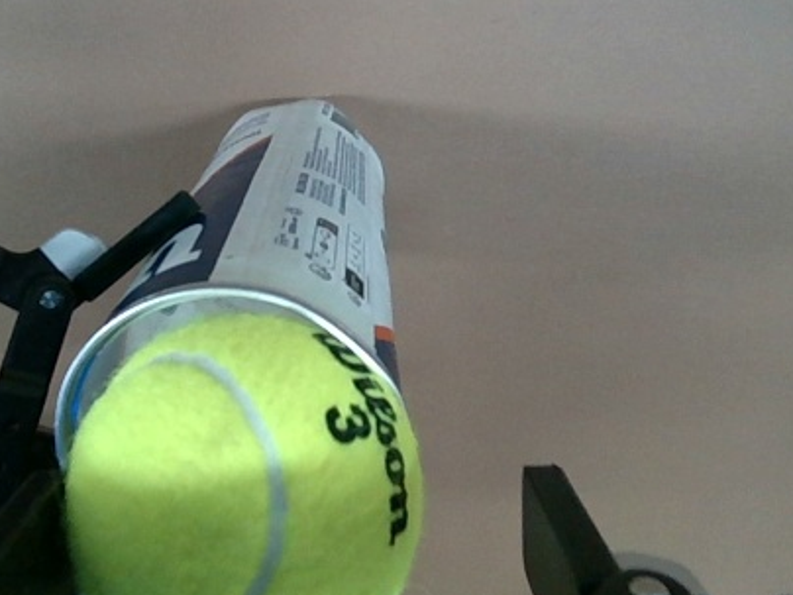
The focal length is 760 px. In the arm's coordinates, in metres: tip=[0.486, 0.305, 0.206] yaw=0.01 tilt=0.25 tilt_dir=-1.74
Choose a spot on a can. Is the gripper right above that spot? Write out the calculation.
Can: pixel (287, 234)
Going straight down, the gripper lands at: (300, 479)
Offset right in the image ≈ -0.006 m
Offset up in the image ≈ 0.042 m
Image right, in the arm's axes = (cos(yaw), sin(yaw)) = (cos(0.01), sin(0.01)) = (1.000, 0.010)
Image up, in the arm's axes = (-sin(yaw), cos(yaw)) = (-0.010, 1.000)
Move = offset right × image right + offset up × image up = -0.006 × (1.000, 0.010) + 0.042 × (-0.010, 1.000) = (-0.006, 0.042) m
Target = tip + move = (0.486, 0.305) + (-0.006, 0.042) = (0.480, 0.347) m
Length of the move = √((-0.006)² + 0.042²) = 0.042 m
Lined up (within 0.02 m)? 0.042 ≥ 0.02, so no
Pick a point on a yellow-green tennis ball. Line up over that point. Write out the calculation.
Yellow-green tennis ball: pixel (248, 484)
Going straight down, the gripper lands at: (300, 479)
Offset right in the image ≈ -0.006 m
Offset up in the image ≈ 0.024 m
Image right, in the arm's axes = (cos(yaw), sin(yaw)) = (cos(0.01), sin(0.01)) = (1.000, 0.010)
Image up, in the arm's axes = (-sin(yaw), cos(yaw)) = (-0.010, 1.000)
Move = offset right × image right + offset up × image up = -0.006 × (1.000, 0.010) + 0.024 × (-0.010, 1.000) = (-0.006, 0.024) m
Target = tip + move = (0.486, 0.305) + (-0.006, 0.024) = (0.480, 0.329) m
Length of the move = √((-0.006)² + 0.024²) = 0.025 m
Lined up before the move (within 0.02 m)? 0.025 ≥ 0.02, so no
